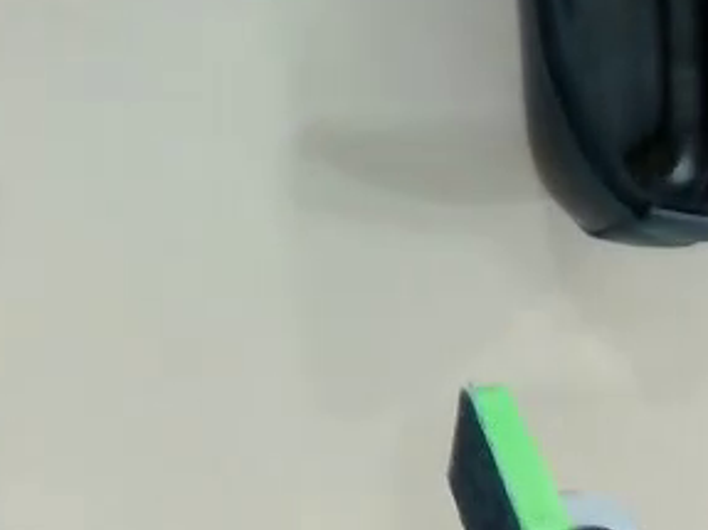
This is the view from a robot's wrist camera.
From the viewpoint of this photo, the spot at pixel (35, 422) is 36 cm away.
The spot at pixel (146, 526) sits 38 cm from the camera.
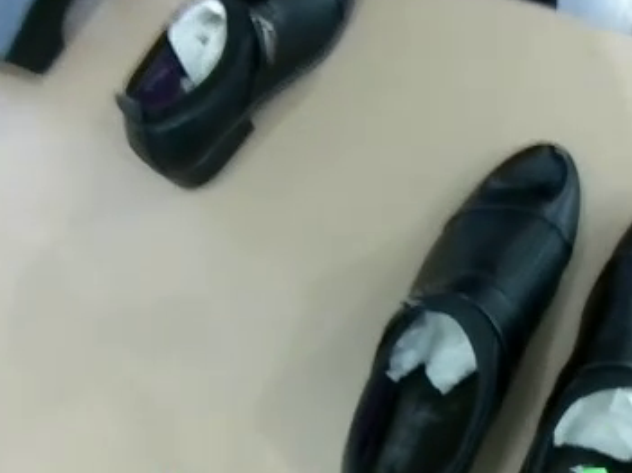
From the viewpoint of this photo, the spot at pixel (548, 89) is 47 cm away.
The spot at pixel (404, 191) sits 47 cm from the camera.
